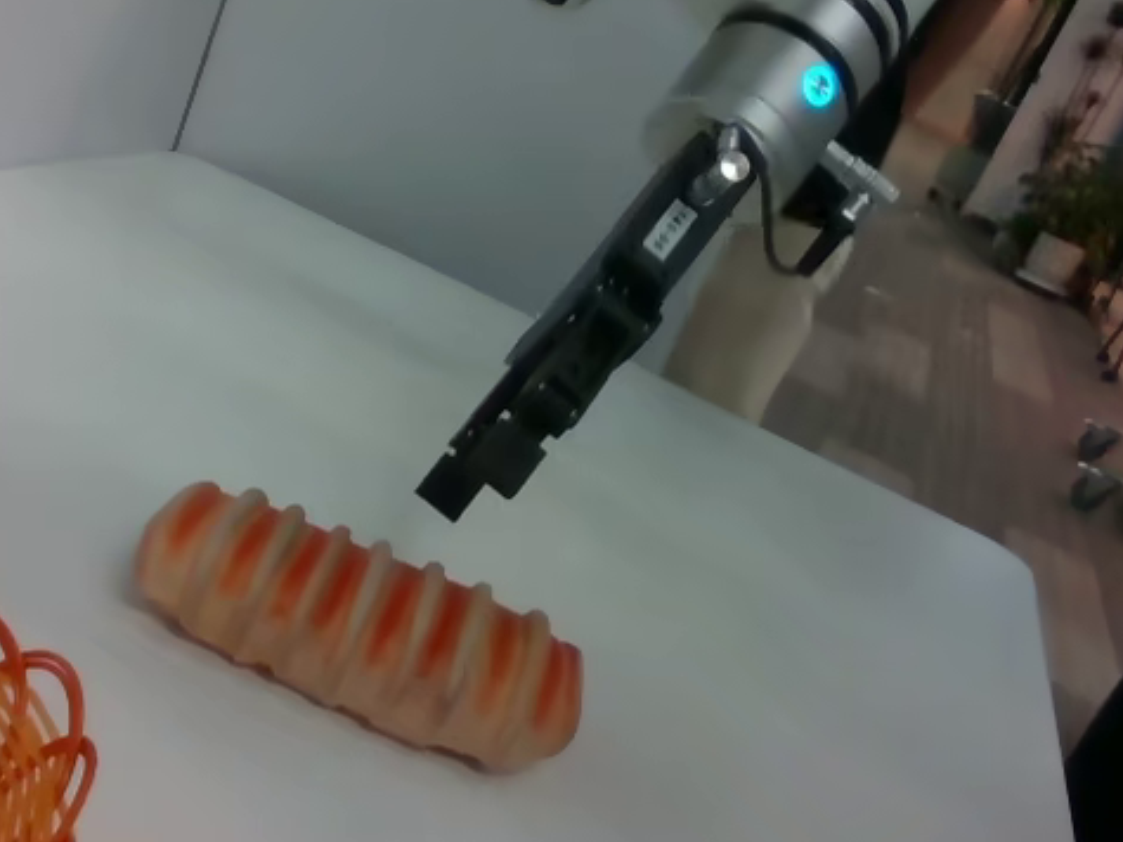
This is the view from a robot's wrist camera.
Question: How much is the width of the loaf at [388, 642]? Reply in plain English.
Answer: Best guess: 1.9 inches.

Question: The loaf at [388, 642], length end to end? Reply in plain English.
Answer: It measures roughly 5.4 inches.

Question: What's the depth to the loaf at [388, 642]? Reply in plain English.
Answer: Maybe 16.0 inches.

